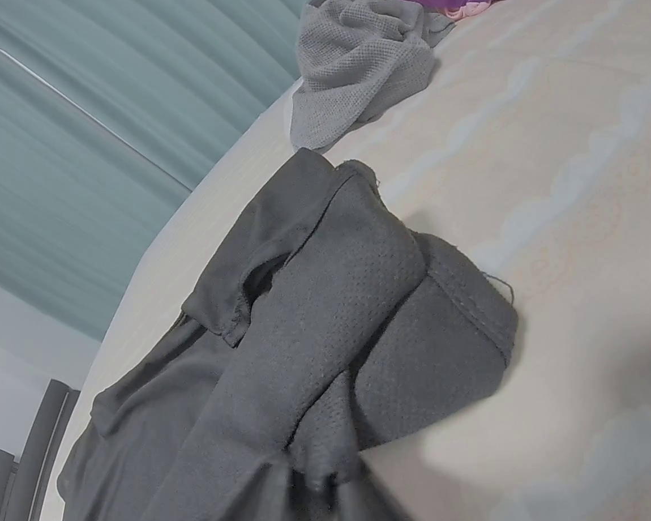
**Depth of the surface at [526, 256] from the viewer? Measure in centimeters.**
9.2 cm

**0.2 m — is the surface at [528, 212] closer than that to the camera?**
yes

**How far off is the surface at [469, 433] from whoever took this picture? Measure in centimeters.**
7.2 cm

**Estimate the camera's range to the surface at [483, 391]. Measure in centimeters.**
7.5 cm

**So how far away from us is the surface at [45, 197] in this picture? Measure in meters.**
1.301 m

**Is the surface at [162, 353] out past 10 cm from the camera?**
yes

